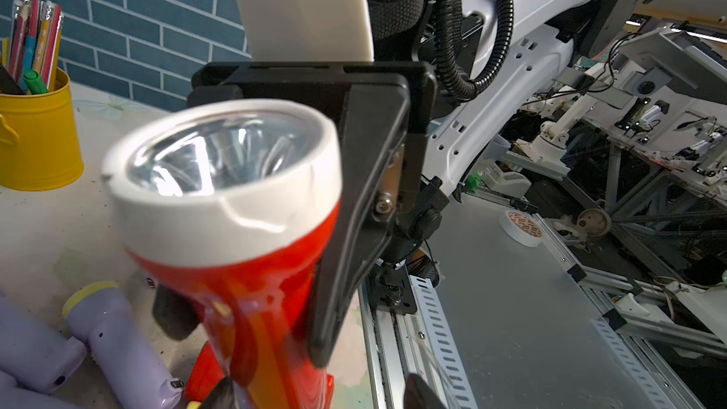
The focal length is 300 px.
[request] From the wrist camera view, is the flashlight near x=7, y=327 on the gripper's left side? Yes or no?
[reply] Yes.
[request] how much do we shift the wrist sideways to center the fingers on the yellow pencil cup near x=25, y=129
[reply] 0.312 m left.
[request] how much up/down does the arm need to go, in the end effector's frame, to face the yellow pencil cup near x=25, y=129 straight on
[reply] 0.013 m up.
[request] From the fingertips, how far forward (along the gripper axis) is the flashlight near x=7, y=327?
[reply] 0.103 m.
[request] How deep is the yellow pencil cup near x=25, y=129 relative to the fingertips, in the gripper's pointing direction?
[reply] 0.259 m.
